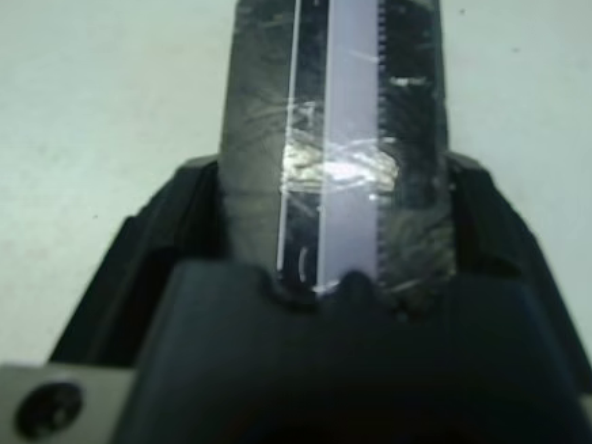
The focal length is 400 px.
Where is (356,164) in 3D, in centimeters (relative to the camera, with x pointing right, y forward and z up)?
(1.4, 9.2, 1.3)

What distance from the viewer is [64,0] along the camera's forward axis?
144 millimetres

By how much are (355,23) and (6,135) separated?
0.355 feet

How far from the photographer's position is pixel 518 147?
0.521ft

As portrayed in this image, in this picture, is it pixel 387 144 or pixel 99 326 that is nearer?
pixel 99 326

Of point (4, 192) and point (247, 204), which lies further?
point (4, 192)

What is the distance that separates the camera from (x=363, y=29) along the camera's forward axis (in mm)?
102

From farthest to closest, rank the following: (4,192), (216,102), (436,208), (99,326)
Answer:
(216,102)
(4,192)
(436,208)
(99,326)

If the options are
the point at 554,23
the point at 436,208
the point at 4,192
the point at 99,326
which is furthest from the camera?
the point at 554,23

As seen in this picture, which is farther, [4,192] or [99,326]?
[4,192]

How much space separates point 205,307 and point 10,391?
0.086 feet

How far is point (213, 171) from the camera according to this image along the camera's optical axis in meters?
0.098

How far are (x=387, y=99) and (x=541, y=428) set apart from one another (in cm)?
7.5

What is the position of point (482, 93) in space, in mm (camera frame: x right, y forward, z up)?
(81, 165, 56)

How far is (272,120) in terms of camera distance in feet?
0.321

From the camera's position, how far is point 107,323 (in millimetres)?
67

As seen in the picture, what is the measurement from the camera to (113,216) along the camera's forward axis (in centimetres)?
12.2

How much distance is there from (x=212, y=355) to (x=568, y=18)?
0.801ft

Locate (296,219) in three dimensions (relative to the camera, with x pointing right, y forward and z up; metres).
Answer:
(0.000, 0.090, 0.001)

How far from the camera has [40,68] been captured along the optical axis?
13.4 centimetres

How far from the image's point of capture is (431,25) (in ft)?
0.330

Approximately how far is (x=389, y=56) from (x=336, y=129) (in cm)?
2.5

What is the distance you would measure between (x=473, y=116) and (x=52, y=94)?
15.4 cm
